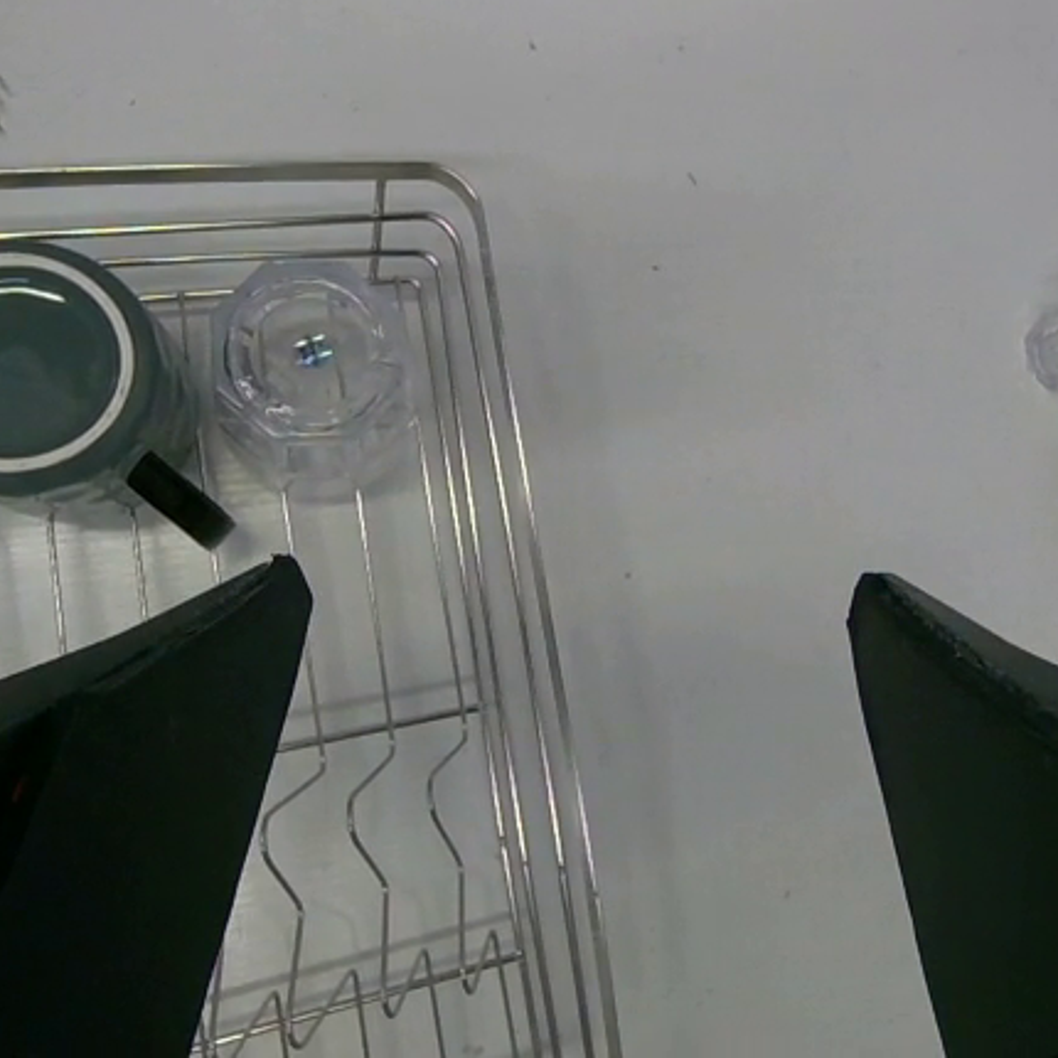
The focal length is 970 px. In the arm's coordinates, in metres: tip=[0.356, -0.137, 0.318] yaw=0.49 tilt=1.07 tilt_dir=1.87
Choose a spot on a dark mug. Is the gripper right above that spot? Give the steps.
Dark mug: pixel (23, 380)
Going straight down, the gripper lands at: (391, 609)
Offset right in the picture ≈ -0.127 m
Offset up in the picture ≈ 0.068 m
Picture right, in the arm's axes = (cos(yaw), sin(yaw)) = (cos(0.49), sin(0.49)) = (0.882, 0.471)
Picture up, in the arm's axes = (-sin(yaw), cos(yaw)) = (-0.471, 0.882)
Move = offset right * picture right + offset up * picture up = -0.127 * (0.882, 0.471) + 0.068 * (-0.471, 0.882) = (-0.144, 0.000) m
Target = tip + move = (0.356, -0.137) + (-0.144, 0.000) = (0.212, -0.137) m
Length of the move = sqrt((-0.144)^2 + 0.000^2) = 0.144 m
Lined up (within 0.02 m)? 0.144 >= 0.02, so no
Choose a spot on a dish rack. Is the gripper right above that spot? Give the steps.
Dish rack: pixel (417, 909)
Going straight down, the gripper lands at: (391, 609)
Offset right in the picture ≈ 0.017 m
Offset up in the picture ≈ -0.132 m
Picture right, in the arm's axes = (cos(yaw), sin(yaw)) = (cos(0.49), sin(0.49)) = (0.882, 0.471)
Picture up, in the arm's axes = (-sin(yaw), cos(yaw)) = (-0.471, 0.882)
Move = offset right * picture right + offset up * picture up = 0.017 * (0.882, 0.471) + (-0.132) * (-0.471, 0.882) = (0.077, -0.108) m
Target = tip + move = (0.356, -0.137) + (0.077, -0.108) = (0.433, -0.245) m
Length of the move = sqrt(0.077^2 + (-0.108)^2) = 0.133 m
Lined up (within 0.02 m)? 0.133 >= 0.02, so no
